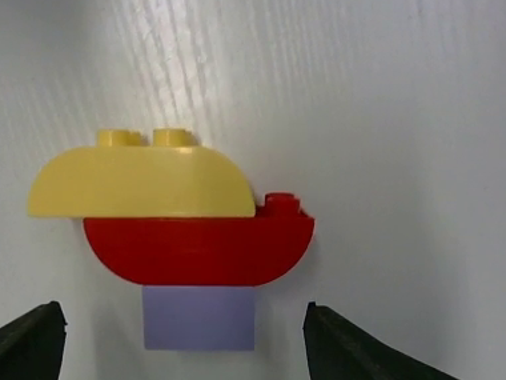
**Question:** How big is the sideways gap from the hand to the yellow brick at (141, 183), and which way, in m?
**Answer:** 0.011m to the left

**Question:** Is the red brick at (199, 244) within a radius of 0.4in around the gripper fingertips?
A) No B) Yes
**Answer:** A)

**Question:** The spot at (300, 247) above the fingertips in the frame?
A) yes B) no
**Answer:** A)

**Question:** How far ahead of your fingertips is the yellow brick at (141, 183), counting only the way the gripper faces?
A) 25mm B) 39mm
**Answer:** A)

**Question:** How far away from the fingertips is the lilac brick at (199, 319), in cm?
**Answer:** 0.5cm

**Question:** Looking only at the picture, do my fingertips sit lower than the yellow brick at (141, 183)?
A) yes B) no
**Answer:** A)

